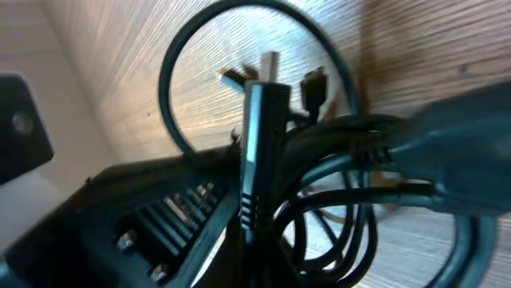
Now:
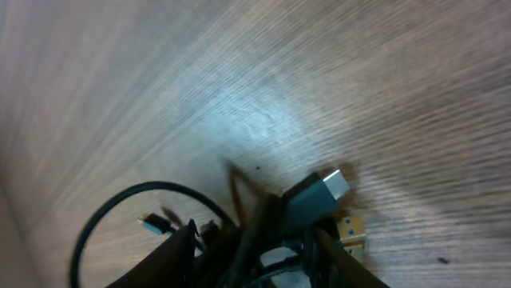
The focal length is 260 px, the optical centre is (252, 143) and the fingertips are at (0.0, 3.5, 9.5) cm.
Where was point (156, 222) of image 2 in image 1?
[236, 77]
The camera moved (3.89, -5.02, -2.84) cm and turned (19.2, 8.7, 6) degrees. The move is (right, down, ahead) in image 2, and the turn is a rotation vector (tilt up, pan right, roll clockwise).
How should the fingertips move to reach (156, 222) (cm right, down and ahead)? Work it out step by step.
Same point in image 1: (236, 77)
Lens distortion: small
Corrected for the turn = (236, 77) rotated by (-19.2, -8.7, -6) degrees = (194, 169)
Shift in y = 169 - 222 = -53 px
Pixels from centre = 169 - 143 = 26 px
Depth = (focal length · move down - pixels from centre · move ahead) / shift = (260 · (-5.02) - 26 · (-2.84)) / (-53) = (-1305.2 - (-73.84)) / (-53) = -1231.36 / (-53) = 23.2 cm
Right of the camera = (x - centre x) · depth / focal length = (156 - 252) · 23.2 / 260 = -8.6 cm
Down from the camera = (y - centre y) · depth / focal length = (222 - 143) · 23.2 / 260 = 7.0 cm
From the fingertips = (right, down, depth) - fingertips = (-8.6, 7.0, 23.2) - (0.0, 3.5, 9.5) = (-8.6, 3.5, 13.7) cm
Would closing now pinch that exact spot? no
